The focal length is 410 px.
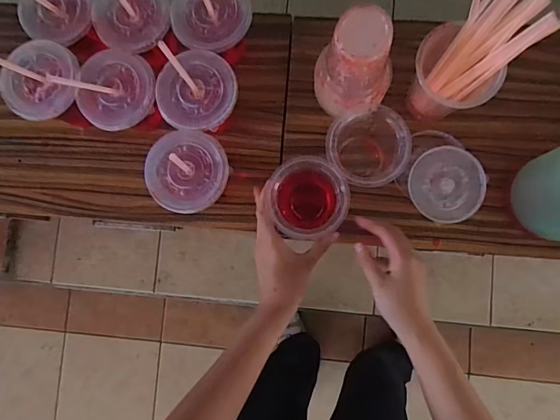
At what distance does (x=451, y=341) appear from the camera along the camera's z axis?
1.215 metres

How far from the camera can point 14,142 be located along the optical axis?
56.6 centimetres

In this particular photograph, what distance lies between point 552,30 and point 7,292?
1.477m

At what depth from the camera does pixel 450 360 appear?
386 mm

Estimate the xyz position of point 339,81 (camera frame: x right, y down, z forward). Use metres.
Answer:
(0.066, -0.141, 0.457)

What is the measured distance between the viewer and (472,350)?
1.202 metres

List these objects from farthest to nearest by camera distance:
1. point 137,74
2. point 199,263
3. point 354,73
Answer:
point 199,263
point 137,74
point 354,73

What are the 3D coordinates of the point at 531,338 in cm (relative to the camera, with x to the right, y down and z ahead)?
(71.9, 36.6, 118.5)

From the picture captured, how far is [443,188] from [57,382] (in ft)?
4.232

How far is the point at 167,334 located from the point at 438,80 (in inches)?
42.60

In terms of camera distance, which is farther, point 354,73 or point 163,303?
point 163,303

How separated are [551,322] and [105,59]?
3.985ft

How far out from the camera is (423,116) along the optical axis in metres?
0.529

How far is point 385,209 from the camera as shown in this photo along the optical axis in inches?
20.20

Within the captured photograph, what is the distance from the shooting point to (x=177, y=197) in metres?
0.460

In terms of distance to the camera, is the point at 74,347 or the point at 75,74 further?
the point at 74,347

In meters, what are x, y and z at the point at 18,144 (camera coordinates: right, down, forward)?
(-0.358, -0.090, 0.568)

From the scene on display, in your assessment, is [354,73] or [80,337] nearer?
[354,73]

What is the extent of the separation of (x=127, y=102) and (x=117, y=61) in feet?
0.165

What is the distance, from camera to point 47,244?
1198mm

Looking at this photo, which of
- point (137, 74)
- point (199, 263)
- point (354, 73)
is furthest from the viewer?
point (199, 263)

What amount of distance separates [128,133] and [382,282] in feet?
1.216

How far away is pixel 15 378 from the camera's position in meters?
1.288
